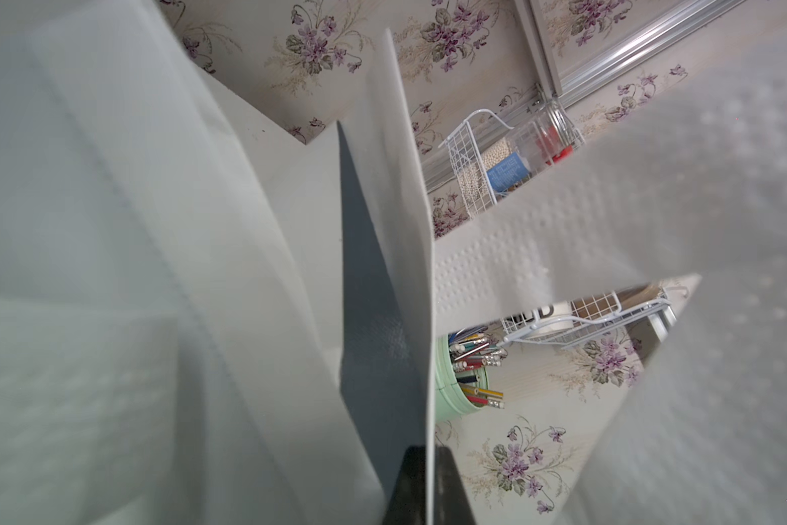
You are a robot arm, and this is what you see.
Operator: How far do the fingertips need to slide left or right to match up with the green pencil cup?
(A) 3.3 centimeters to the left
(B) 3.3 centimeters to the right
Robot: B
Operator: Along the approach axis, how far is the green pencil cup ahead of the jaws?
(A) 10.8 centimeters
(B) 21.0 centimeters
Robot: B
